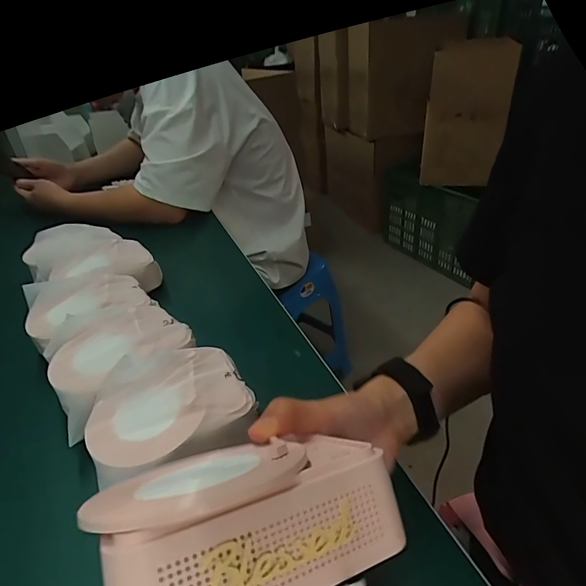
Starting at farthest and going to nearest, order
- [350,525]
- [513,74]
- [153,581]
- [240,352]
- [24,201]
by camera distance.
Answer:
[513,74] > [240,352] > [24,201] > [350,525] > [153,581]

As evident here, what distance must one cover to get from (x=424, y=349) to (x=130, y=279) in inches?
14.93

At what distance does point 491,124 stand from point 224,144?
1.13 metres

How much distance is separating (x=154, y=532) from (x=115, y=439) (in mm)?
200

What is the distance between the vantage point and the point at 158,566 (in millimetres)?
143

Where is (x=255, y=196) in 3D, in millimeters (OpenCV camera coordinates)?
(-87, -222, 939)

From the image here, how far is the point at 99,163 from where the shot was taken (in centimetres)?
107.7

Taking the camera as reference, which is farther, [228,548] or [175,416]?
[175,416]

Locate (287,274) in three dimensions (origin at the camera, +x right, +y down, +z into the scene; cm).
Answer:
(-1.5, -4.7, 103.4)

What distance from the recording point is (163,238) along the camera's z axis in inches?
32.84

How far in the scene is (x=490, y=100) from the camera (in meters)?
1.45

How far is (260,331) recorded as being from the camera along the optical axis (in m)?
1.15

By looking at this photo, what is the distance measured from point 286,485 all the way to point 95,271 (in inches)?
17.80

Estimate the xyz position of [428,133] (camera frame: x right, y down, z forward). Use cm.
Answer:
(52.0, -60.9, 156.7)

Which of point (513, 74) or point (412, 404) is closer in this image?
point (412, 404)

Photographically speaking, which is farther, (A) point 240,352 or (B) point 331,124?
(B) point 331,124

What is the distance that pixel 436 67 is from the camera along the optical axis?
145.0 centimetres

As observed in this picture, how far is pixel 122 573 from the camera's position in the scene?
14.2 cm

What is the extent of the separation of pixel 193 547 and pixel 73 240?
1.852ft

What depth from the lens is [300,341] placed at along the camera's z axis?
117.4 cm

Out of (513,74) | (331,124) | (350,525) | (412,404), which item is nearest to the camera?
(350,525)

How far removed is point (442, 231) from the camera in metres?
1.86

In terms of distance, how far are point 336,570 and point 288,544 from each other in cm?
2.4
